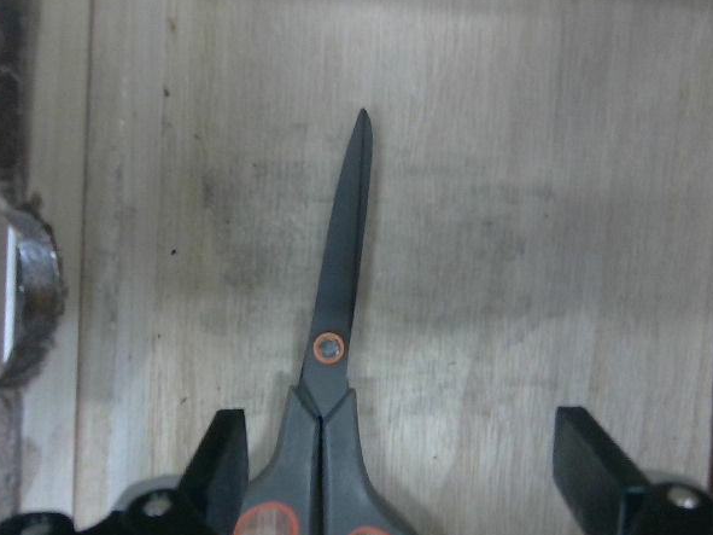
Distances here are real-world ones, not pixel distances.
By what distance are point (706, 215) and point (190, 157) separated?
0.593 ft

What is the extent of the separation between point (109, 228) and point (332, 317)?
0.239 feet

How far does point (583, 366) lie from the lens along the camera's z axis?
19.5 cm

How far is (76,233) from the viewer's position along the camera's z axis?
0.459 ft

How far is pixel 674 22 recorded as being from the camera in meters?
0.195

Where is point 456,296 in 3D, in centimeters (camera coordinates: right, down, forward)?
(3.4, 1.0, 18.9)

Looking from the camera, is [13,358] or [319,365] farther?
[319,365]

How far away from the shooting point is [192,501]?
100 mm

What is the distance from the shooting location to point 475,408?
0.191 meters

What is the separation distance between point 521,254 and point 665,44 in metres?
0.090

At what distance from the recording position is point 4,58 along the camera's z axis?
0.117 m

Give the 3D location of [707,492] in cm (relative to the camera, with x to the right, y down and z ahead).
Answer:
(6.1, 3.9, 9.7)

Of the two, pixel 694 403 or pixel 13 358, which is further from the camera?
pixel 694 403

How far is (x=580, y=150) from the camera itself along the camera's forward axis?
0.192 metres

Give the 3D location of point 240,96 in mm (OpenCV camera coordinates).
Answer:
(-38, -56, 183)

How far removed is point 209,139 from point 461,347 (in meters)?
0.109

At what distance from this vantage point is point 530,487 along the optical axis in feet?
0.641

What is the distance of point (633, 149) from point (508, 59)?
0.177 feet

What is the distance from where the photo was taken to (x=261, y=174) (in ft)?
0.604

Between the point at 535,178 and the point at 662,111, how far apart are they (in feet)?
0.172

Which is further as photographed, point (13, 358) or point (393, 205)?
point (393, 205)
